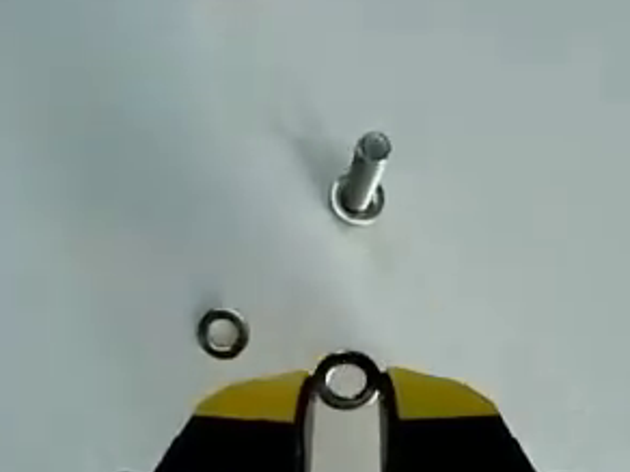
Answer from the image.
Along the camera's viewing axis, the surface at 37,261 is 17.1 cm out.
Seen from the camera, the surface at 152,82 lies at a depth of 18.5 cm.
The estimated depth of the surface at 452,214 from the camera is 17.8 cm.
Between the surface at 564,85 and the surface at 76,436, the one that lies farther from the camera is the surface at 564,85.
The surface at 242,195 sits 17.8 cm from the camera.
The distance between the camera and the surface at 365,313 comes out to 17.1 cm.
